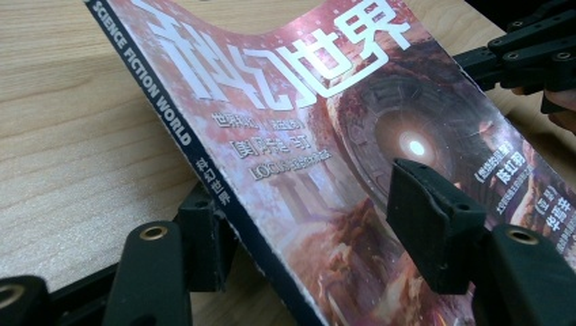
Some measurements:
the cover @ (306, 136) depth value ... 11.6 cm.
pixel (355, 288) observed depth ... 8.4 cm.
distance from camera to pixel (249, 228) ... 7.0 cm.
